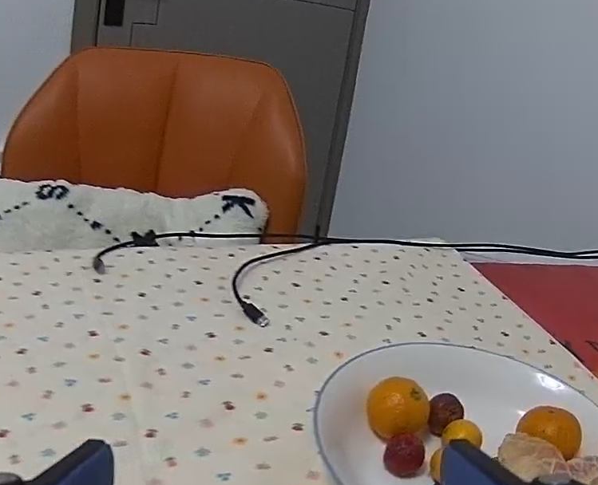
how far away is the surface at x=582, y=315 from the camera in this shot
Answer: 59.3 cm
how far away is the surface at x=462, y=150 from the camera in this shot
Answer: 141.4 cm
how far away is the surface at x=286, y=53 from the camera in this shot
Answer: 178.3 cm
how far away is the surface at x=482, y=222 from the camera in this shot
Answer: 134.4 cm
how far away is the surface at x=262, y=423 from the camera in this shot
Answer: 35.2 cm
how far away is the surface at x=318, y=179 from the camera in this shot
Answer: 200.3 cm
